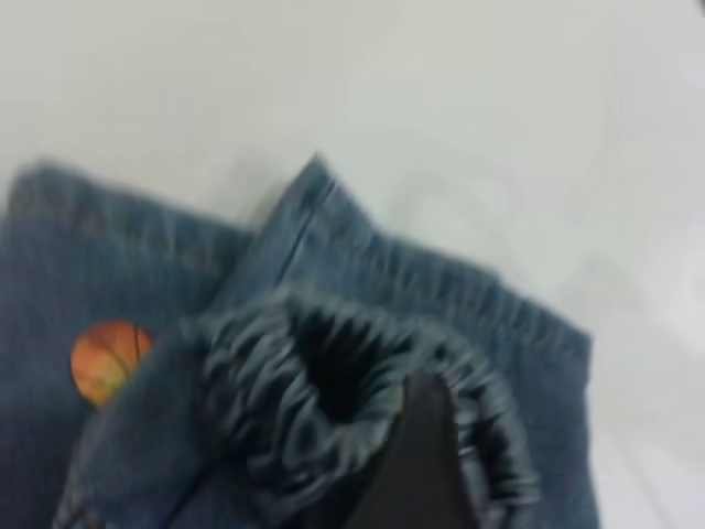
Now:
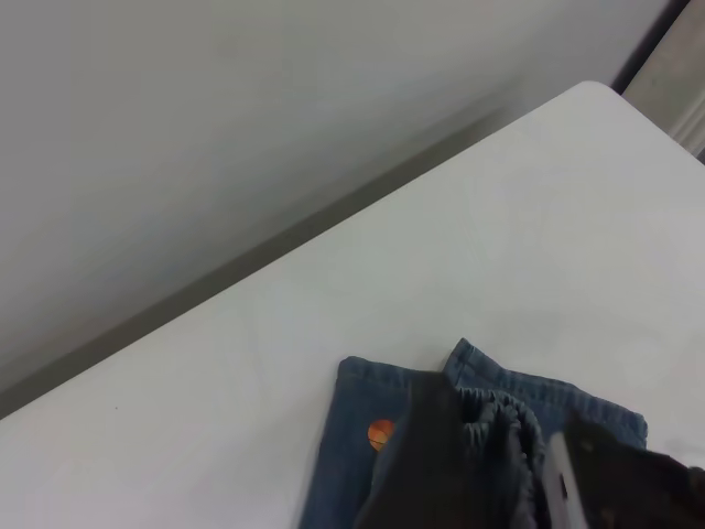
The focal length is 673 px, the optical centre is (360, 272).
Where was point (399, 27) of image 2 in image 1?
out of view
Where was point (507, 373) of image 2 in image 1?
[387, 241]
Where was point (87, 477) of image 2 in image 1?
out of view
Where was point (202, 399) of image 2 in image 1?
out of view
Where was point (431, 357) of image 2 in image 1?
[240, 195]
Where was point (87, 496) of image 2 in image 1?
out of view
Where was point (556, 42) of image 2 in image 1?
out of view
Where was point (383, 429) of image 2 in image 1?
[116, 349]
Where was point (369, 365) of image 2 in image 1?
[97, 195]
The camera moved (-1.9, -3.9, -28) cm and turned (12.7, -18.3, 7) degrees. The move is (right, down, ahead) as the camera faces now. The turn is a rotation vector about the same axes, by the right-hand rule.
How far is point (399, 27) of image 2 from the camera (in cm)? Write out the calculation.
Same point in image 1: out of view, so can't triangulate
Estimated depth ≈ 53.4 cm
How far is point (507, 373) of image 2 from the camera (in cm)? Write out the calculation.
Same point in image 1: (387, 241)
Lens distortion: small
With the camera's turn undone = (387, 241) rotated by (-12.7, 18.3, -7) degrees = (621, 378)
Parallax in x = 621 - 507 = 114 px
Pixels from centre = 621 - 360 = 261 px
Depth = (focal length × move right - pixels from centre × move ahead) / parallax = (673 × (-1.9) - 261 × (-28)) / 114 = (-1278.7 - (-7308)) / 114 = 6029.3 / 114 = 52.9 cm
